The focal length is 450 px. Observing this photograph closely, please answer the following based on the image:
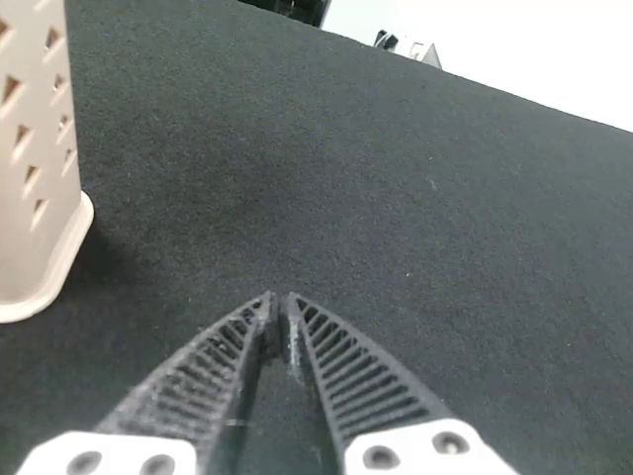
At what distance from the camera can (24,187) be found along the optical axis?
0.16 meters

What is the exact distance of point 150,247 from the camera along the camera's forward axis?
22.0 centimetres

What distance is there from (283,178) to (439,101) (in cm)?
20.3

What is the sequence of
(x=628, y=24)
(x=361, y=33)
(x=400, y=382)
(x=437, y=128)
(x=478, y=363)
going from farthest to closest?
1. (x=361, y=33)
2. (x=628, y=24)
3. (x=437, y=128)
4. (x=478, y=363)
5. (x=400, y=382)

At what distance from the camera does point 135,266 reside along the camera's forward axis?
0.693ft

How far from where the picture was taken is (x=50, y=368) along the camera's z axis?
0.17m

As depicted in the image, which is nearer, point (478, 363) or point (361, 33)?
point (478, 363)

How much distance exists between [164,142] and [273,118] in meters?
0.08

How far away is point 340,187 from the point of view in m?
0.29

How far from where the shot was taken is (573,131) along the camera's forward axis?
0.46m

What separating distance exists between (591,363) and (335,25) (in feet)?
4.45

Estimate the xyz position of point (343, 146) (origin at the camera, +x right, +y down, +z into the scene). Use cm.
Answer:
(2.3, -6.0, 31.5)

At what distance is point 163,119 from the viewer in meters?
0.28

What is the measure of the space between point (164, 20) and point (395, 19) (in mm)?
1064

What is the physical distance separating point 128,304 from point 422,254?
165mm

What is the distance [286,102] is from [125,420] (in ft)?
0.90

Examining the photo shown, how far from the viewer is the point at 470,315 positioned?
0.825 feet

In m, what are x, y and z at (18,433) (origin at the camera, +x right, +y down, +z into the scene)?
(-0.104, 0.072, 0.159)

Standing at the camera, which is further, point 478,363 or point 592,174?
point 592,174

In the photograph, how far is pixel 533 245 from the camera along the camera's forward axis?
12.15 inches

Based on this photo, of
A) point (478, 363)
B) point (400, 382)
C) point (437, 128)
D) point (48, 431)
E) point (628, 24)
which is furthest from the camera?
point (628, 24)

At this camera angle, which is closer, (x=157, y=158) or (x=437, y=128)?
(x=157, y=158)

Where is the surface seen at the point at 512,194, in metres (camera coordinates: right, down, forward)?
(0.152, -0.029, 0.341)
